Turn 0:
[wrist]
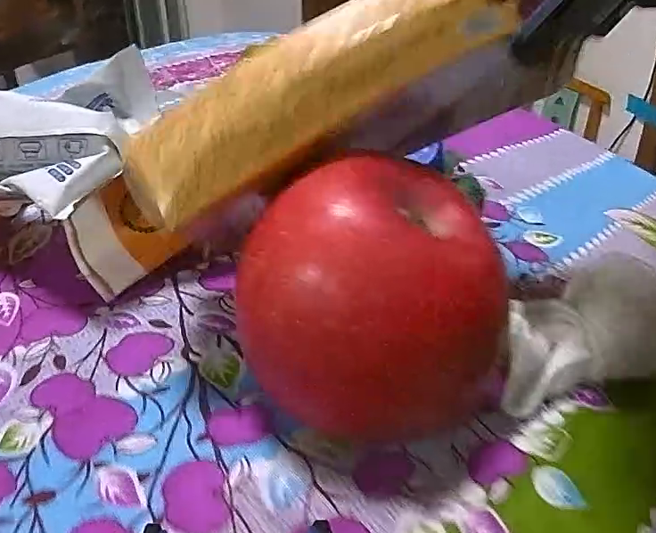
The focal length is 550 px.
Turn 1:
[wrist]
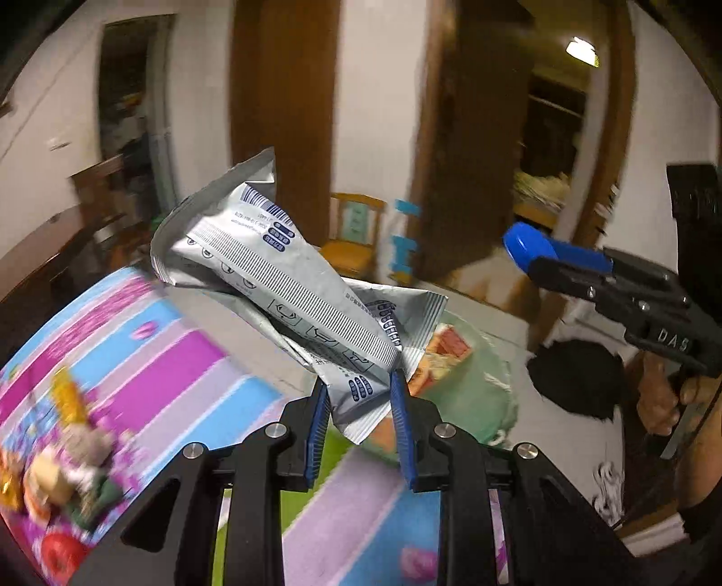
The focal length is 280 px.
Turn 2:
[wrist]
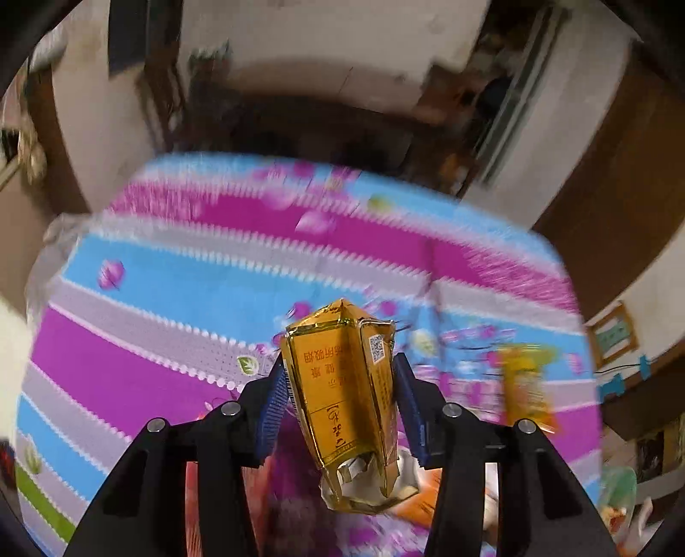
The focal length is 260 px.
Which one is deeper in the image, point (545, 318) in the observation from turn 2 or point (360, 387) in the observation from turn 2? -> Point (545, 318) in the observation from turn 2
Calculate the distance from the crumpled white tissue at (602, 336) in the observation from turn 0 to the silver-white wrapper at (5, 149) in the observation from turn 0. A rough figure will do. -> About 23 cm
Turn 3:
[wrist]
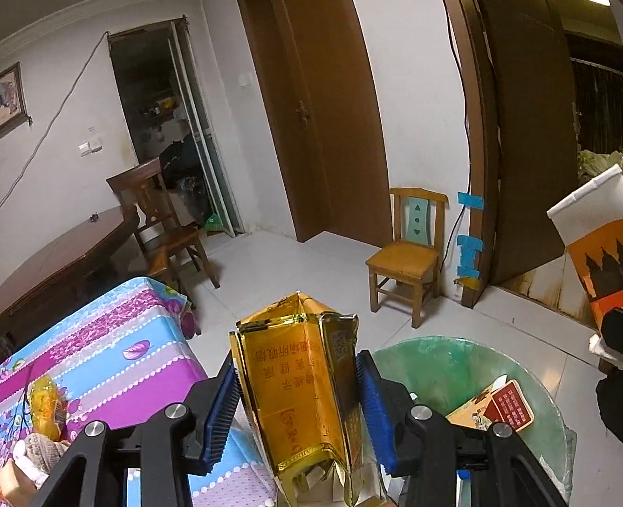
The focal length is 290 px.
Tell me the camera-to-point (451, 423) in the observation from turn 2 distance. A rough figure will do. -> About 7 cm
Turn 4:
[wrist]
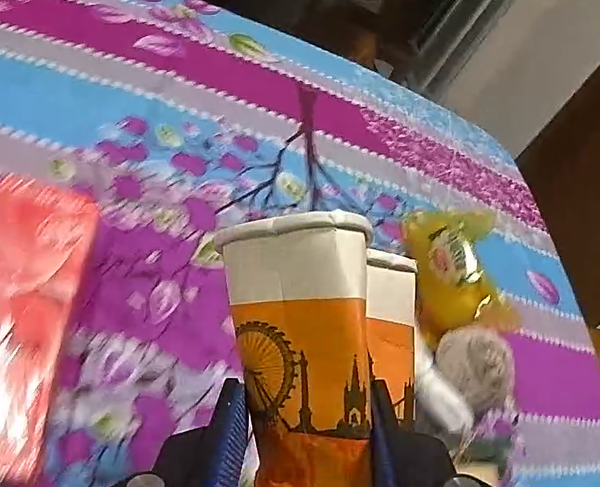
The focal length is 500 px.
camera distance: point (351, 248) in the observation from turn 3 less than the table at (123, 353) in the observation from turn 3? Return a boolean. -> False
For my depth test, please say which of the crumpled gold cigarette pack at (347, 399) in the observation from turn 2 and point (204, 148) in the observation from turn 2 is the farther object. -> Point (204, 148) in the observation from turn 2
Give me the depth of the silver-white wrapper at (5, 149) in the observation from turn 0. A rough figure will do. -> About 19 cm
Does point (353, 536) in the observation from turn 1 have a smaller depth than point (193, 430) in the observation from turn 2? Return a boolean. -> False
